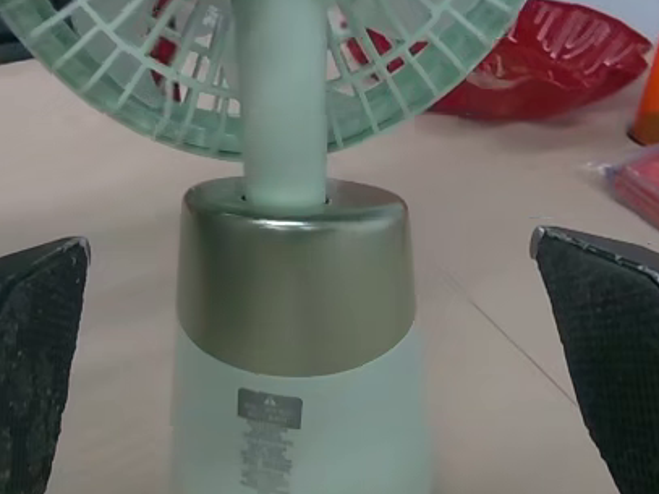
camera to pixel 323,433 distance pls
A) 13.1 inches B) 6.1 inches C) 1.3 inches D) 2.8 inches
B
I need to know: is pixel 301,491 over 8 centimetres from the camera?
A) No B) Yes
B
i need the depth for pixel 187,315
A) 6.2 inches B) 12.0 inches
A
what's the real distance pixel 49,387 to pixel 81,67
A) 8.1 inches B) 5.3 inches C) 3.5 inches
C
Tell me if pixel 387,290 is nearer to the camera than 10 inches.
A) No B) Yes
B
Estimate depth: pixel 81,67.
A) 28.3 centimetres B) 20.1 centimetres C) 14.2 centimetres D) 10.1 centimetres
C
